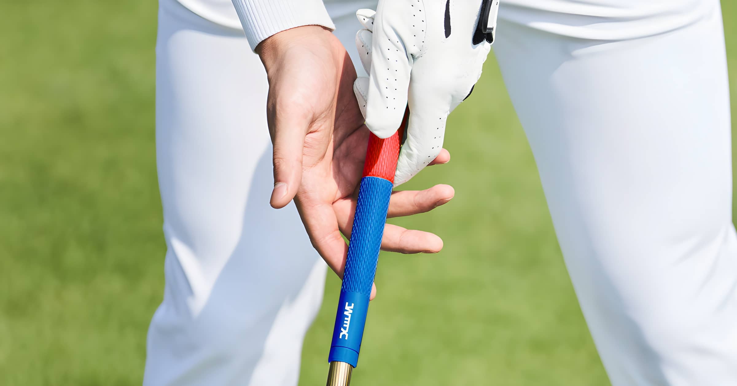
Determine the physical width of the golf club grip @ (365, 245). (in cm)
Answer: 2.0 cm
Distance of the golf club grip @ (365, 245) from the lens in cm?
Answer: 76.3 cm
